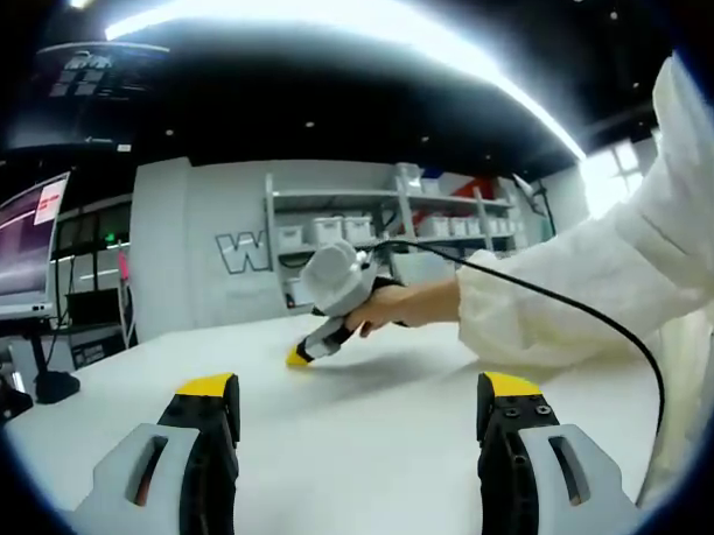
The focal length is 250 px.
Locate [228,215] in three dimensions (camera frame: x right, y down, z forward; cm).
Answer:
(-152.5, -62.4, 260.9)

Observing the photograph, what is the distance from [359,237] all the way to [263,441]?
8.202 ft

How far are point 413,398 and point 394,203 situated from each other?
126.49 inches

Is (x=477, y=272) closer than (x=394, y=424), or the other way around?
(x=394, y=424)

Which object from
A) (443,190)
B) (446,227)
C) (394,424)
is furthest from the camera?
(443,190)

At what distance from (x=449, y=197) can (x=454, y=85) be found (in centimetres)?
164.4

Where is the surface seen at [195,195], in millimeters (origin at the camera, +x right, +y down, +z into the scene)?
(-1950, -879, 2440)

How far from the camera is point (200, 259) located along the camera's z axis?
7.797 feet

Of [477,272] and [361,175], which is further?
[361,175]

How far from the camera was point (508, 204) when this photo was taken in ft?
13.29

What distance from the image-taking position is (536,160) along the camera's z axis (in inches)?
154.44

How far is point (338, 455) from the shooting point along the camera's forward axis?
0.13 metres

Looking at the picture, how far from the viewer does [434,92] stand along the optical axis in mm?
2291

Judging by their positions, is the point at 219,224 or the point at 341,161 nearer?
the point at 219,224

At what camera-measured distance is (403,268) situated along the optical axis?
1.52 m

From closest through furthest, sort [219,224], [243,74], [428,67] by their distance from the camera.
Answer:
[243,74]
[428,67]
[219,224]

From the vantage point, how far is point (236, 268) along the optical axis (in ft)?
8.42

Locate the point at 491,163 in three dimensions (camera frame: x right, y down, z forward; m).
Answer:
(2.684, -2.077, 4.105)

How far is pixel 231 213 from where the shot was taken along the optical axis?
2.63 meters

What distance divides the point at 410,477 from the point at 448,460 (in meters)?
0.03

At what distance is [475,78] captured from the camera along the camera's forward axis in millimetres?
2030

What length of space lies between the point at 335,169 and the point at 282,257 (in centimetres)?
152.4

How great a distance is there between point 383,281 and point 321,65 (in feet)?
7.98
